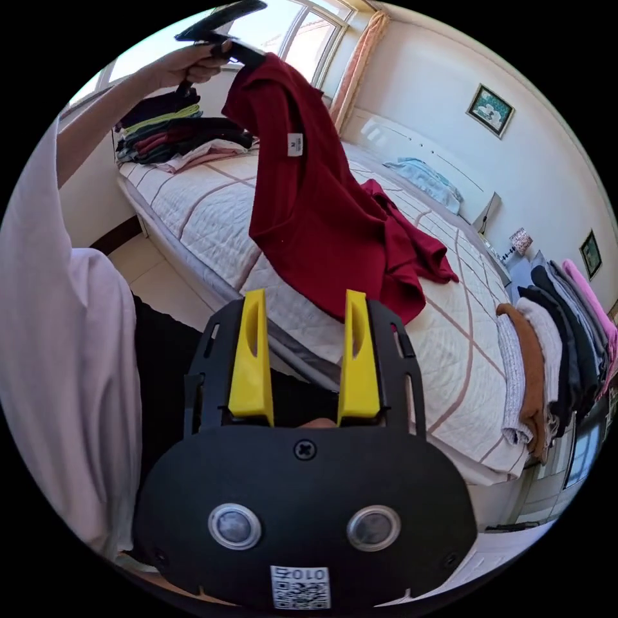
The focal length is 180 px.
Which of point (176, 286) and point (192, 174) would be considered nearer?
point (192, 174)

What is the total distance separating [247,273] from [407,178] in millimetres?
1878

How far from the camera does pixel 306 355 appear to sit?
28.0cm

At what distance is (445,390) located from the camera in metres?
0.22

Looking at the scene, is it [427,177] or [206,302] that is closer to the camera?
[206,302]

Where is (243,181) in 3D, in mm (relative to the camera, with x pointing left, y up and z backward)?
(149, 297, -322)

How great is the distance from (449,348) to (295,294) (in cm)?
26.9

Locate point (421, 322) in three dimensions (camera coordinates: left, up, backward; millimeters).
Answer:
(-179, -11, -257)

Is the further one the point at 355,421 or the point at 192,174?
the point at 192,174

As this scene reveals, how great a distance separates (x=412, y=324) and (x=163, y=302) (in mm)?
1098

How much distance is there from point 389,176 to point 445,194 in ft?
2.58

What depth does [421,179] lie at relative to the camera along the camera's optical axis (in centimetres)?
122.9

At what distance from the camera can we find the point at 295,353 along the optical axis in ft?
0.97

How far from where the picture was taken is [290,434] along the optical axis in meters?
0.05

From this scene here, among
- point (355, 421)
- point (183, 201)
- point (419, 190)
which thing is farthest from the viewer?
point (419, 190)

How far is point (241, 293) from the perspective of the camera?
284 millimetres

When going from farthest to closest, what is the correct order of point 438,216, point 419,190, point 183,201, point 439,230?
point 419,190 → point 438,216 → point 439,230 → point 183,201

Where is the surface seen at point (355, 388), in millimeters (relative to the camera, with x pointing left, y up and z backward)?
(-18, -29, -67)

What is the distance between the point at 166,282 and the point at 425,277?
119.7cm

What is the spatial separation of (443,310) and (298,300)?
273 millimetres

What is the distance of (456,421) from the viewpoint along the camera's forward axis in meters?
0.21

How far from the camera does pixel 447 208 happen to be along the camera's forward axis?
117.0 centimetres

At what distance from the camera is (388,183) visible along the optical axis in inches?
30.42
